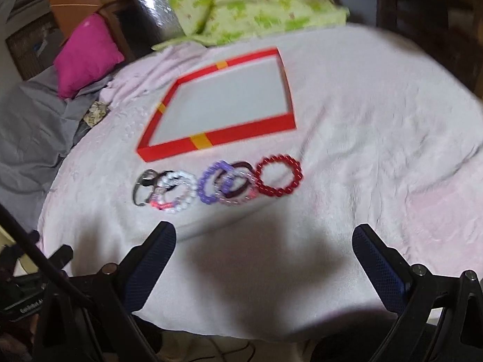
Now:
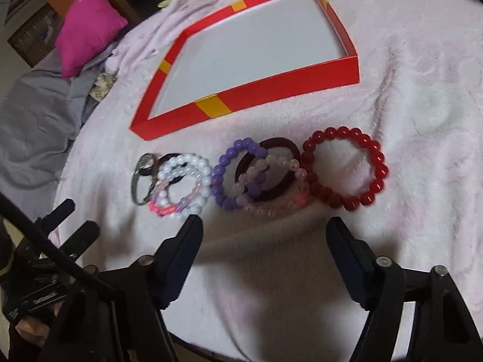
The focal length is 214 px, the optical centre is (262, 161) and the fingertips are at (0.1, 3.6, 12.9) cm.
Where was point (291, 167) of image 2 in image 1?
[247, 177]
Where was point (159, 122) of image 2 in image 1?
[158, 149]
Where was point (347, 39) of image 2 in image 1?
[290, 101]
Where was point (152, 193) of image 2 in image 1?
[153, 195]
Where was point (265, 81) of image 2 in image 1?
[236, 128]
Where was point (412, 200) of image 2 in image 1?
[320, 193]
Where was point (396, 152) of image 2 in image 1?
[313, 167]
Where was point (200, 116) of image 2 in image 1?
[191, 147]
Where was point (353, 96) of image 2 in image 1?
[291, 137]
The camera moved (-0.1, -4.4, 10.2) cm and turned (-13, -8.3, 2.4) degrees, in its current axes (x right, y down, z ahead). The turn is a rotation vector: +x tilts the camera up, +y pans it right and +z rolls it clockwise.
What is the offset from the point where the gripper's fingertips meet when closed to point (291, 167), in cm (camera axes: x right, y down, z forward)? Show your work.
In image 1: (247, 177)
Lens distortion: small
Corrected for the turn = (247, 177) rotated by (13, 8.3, -2.4) degrees = (278, 128)
Disparity in y = 128 − 167 = -39 px
Pixels from centre = 128 − 161 = -33 px
Depth = (focal length × move down − pixels from centre × move ahead) ÷ disparity = (214 × (-4.4) − (-33) × 10.2) ÷ (-39) = (-941.6 − (-336.6)) ÷ (-39) = -605 ÷ (-39) = 15.5 cm
Right of the camera = (x − centre x) × depth ÷ focal length = (291 − 262) × 15.5 ÷ 214 = 2.1 cm
Down from the camera = (y − centre y) × depth ÷ focal length = (167 − 161) × 15.5 ÷ 214 = 0.4 cm
From the fingertips = (right, down, depth) − fingertips = (2.1, 0.4, 15.5) − (0.1, 3.6, 12.9) = (2.0, -3.2, 2.6) cm
If I closed now, would that point be between the fingertips? no
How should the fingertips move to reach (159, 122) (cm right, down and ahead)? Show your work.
In image 1: (158, 149)
Lens distortion: large, but it has little effect on this depth
Corrected for the turn = (158, 149) rotated by (13, 8.3, -2.4) degrees = (190, 105)
Disparity in x = 190 − 159 = 31 px
Pixels from centre = 190 − 262 = -72 px
Depth = (focal length × move right − pixels from centre × move ahead) ÷ disparity = (214 × (-0.1) − (-72) × 10.2) ÷ 31 = (-21.4 − (-734.4)) ÷ 31 = 713 ÷ 31 = 23.0 cm
Right of the camera ≈ -12.3 cm
Down from the camera ≈ -4.6 cm
From the fingertips = (right, down, depth) − fingertips = (-12.3, -4.6, 23.0) − (0.1, 3.6, 12.9) = (-12.4, -8.2, 10.1) cm
If I closed now, would that point be between the fingertips? no
